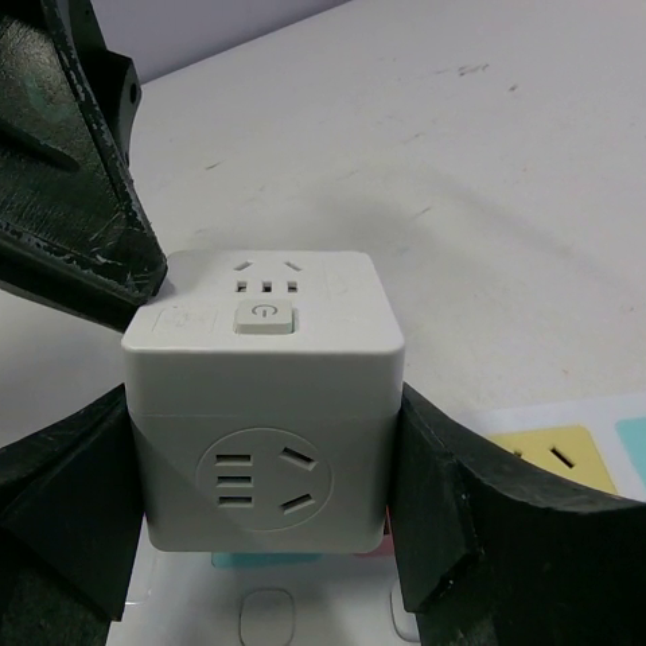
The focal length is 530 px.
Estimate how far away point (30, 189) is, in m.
0.110
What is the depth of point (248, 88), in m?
0.410
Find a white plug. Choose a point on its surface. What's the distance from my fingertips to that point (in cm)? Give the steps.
Where the fingertips would meet: pixel (267, 386), depth ≈ 14.9 cm
White plug: pixel (265, 355), depth ≈ 10.1 cm
Ahead = object depth - fingertip depth = 10.1 - 14.9 = -4.8 cm
Right of the fingertips ≈ 0.1 cm
Down from the fingertips ≈ -1.2 cm
Total distance = √(ahead² + right² + down²) = √((-4.8)² + 0.1² + (-1.2)²) = 4.9 cm
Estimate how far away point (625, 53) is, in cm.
32.6
